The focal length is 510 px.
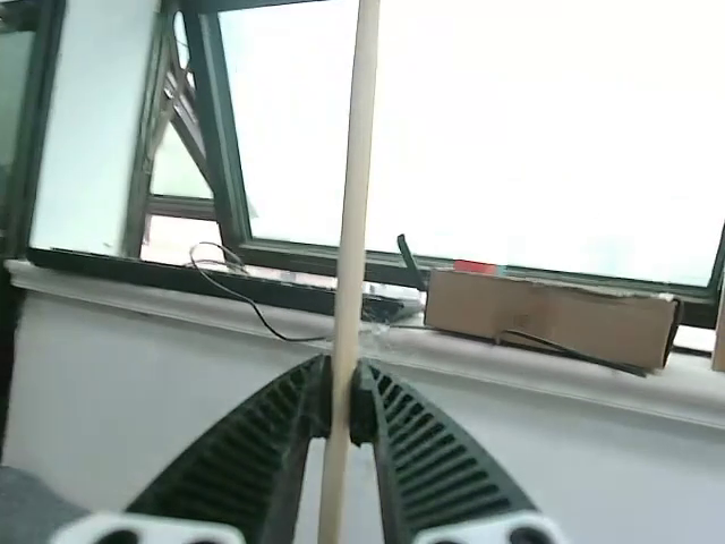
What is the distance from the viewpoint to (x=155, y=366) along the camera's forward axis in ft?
1.793

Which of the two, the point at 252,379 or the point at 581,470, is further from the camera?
the point at 252,379

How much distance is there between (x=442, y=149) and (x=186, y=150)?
60.6 centimetres

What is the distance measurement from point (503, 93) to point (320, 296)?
0.420 meters

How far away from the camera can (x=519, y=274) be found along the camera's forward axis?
77.2 centimetres

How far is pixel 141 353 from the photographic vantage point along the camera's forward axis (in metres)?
0.554

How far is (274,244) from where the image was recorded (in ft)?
3.018

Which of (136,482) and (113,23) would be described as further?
(113,23)

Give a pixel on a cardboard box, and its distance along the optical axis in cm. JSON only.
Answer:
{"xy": [544, 319], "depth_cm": 37.4}

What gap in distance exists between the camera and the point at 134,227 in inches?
29.39

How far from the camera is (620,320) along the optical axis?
35.2cm

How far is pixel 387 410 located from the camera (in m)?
0.106

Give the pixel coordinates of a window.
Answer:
(509,125)

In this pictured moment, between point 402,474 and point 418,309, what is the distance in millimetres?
357

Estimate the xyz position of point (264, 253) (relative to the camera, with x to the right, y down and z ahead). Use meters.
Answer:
(-0.198, -0.034, 0.910)

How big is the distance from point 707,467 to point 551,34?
0.519 m

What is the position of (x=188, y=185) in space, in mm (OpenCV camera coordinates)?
(-425, -198, 1163)

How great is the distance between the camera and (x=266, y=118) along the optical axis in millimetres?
837

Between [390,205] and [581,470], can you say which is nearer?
[581,470]
